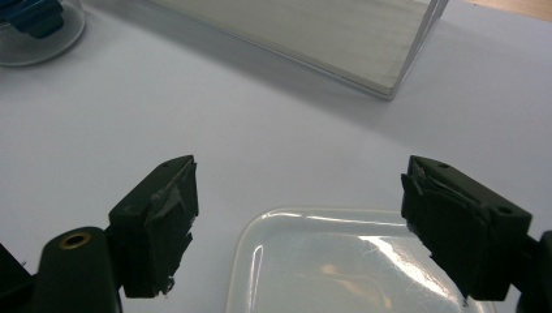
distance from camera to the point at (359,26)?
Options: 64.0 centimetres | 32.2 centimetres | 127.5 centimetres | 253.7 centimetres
32.2 centimetres
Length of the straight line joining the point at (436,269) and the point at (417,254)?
1.5 centimetres.
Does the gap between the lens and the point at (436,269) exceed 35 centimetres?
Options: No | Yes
No
